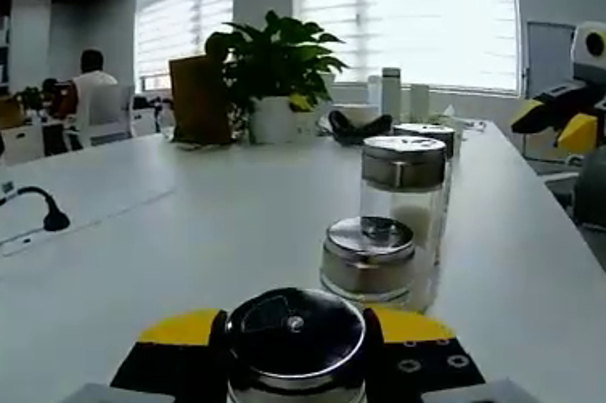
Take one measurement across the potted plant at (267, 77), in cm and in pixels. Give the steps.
Actual size: about 29.9 cm
Opposite edges: (228, 94), (332, 51)
Size in the image = sqrt((332 - 228)^2 + (94 - 51)^2) = 113 px
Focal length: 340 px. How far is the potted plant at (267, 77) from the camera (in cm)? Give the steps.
Distance from the camera = focal length * actual size / size in the image = 340 * 29.9 / 113 = 90.0 cm
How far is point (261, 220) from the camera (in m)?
0.40
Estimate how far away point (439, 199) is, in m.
0.19
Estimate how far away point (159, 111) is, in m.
3.11
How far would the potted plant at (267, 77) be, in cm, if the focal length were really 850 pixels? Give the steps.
Distance from the camera = focal length * actual size / size in the image = 850 * 29.9 / 113 = 224.9 cm
